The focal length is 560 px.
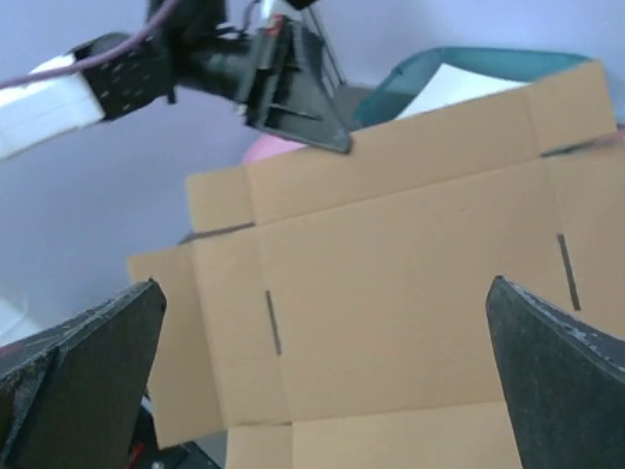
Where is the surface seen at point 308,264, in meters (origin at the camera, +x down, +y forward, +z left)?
(0.027, 0.491, 0.003)

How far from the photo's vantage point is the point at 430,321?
476mm

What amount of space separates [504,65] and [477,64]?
5.1cm

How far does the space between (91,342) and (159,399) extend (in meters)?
0.429

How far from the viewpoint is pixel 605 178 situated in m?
0.443

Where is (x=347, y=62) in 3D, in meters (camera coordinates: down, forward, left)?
(-0.370, 1.178, -0.075)

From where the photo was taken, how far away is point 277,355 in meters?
0.505

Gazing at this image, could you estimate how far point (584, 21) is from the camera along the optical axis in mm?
754

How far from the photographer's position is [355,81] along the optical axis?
1.201 metres

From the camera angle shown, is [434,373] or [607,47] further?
[607,47]

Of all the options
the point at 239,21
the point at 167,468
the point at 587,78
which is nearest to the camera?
the point at 587,78

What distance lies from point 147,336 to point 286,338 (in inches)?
14.43

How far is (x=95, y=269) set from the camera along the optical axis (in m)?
0.980

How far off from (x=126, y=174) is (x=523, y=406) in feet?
3.068

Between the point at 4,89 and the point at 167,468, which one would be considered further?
the point at 167,468

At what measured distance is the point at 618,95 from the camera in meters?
0.799

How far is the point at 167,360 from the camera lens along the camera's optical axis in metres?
0.512

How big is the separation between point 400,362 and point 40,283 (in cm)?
68.6

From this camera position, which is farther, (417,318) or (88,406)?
(417,318)

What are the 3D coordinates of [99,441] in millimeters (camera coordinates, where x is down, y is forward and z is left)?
(41, 114, 43)

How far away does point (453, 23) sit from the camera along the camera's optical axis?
917 mm

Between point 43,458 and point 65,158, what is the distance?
0.893 meters

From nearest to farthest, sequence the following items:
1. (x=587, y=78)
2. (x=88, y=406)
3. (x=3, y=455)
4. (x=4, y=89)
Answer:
(x=3, y=455)
(x=88, y=406)
(x=587, y=78)
(x=4, y=89)
